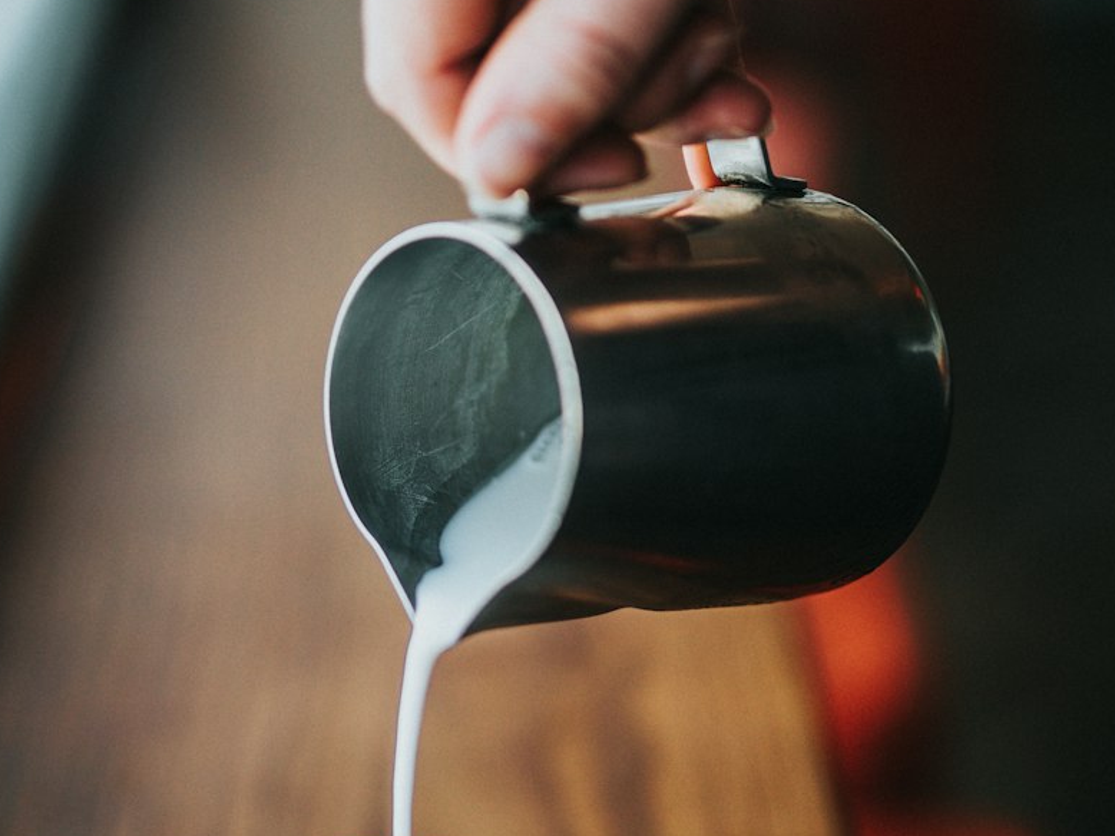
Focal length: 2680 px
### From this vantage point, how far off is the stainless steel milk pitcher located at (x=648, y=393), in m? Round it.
0.43 m.

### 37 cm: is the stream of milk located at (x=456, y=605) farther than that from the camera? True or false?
True.

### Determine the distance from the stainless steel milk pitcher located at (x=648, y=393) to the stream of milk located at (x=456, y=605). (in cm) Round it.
6 cm.

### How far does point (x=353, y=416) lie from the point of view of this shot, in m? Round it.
0.48 m.

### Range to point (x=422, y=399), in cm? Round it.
49 cm.

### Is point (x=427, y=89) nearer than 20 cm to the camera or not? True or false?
False.

